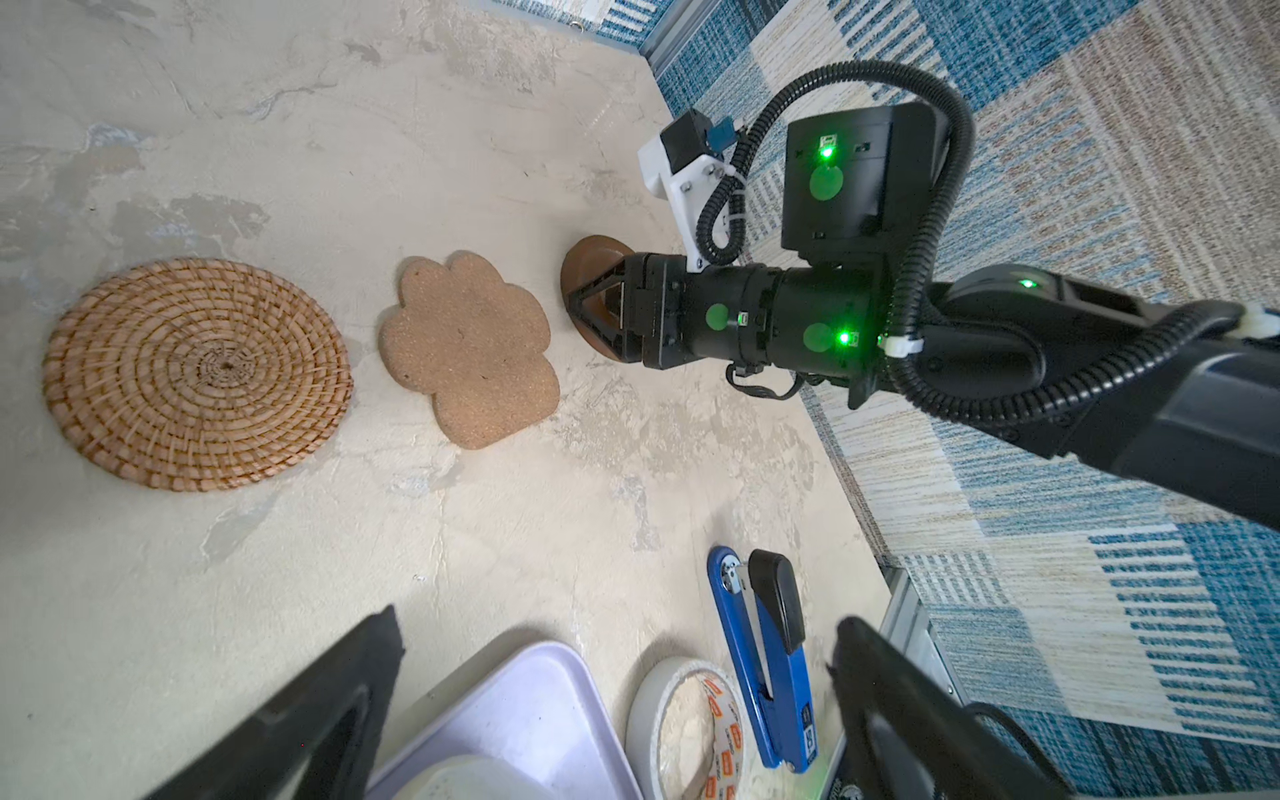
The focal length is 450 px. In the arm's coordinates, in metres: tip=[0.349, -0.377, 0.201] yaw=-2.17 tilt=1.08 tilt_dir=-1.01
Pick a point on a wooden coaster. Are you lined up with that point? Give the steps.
Wooden coaster: at (197, 373)
Going straight down, the gripper lands at: (391, 639)
Gap right in the picture ~ -0.107 m
Gap up in the picture ~ 0.102 m
Picture right, in the arm's axes = (cos(yaw), sin(yaw)) = (cos(-2.17), sin(-2.17)) = (-0.564, -0.826)
Picture up, in the arm's axes = (-sin(yaw), cos(yaw)) = (0.826, -0.564)
Move = gap right * picture right + gap up * picture up = -0.107 * (-0.564, -0.826) + 0.102 * (0.826, -0.564) = (0.145, 0.031) m
New position = tip + move = (0.349, -0.377) + (0.145, 0.031) = (0.494, -0.346) m
Length of the move = sqrt(0.145**2 + 0.031**2) = 0.148 m
Lined up (within 0.02 m)? 0.148 >= 0.02, so no
